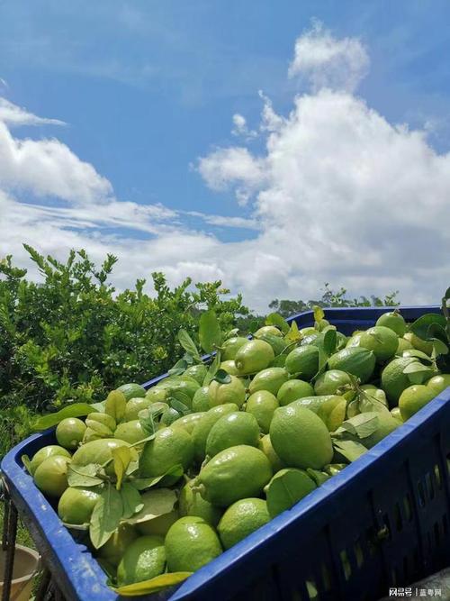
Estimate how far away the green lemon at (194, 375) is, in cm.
73.1
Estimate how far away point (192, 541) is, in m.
0.37
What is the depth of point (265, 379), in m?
0.58
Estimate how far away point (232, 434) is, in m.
0.46
